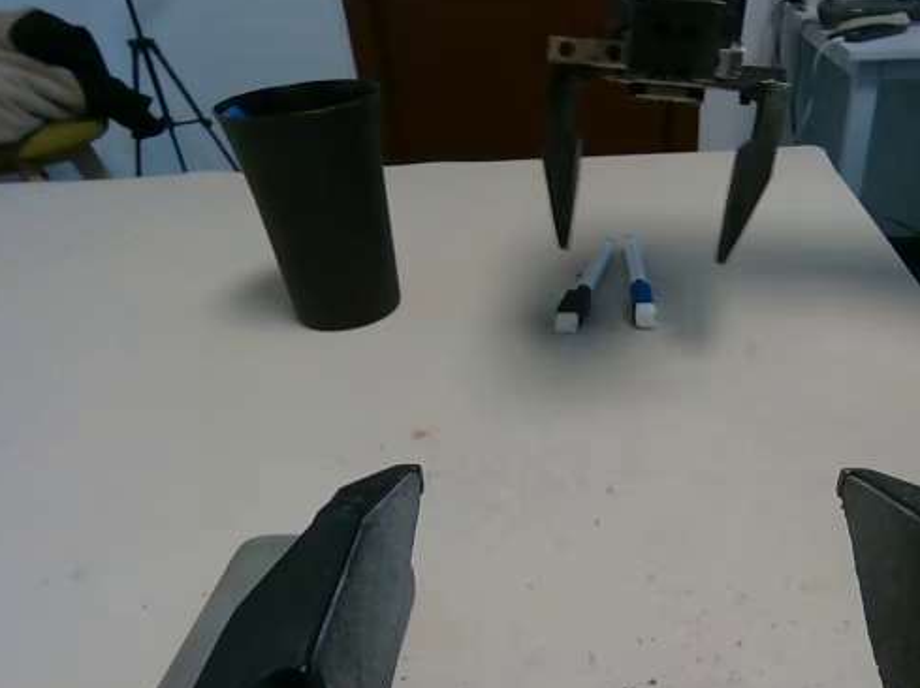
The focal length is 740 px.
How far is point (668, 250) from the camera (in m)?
0.456
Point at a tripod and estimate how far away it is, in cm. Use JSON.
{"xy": [143, 51], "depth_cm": 189.3}
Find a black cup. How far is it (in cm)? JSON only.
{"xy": [303, 138], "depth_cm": 33.2}
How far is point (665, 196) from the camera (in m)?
0.536
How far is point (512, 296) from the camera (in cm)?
41.8
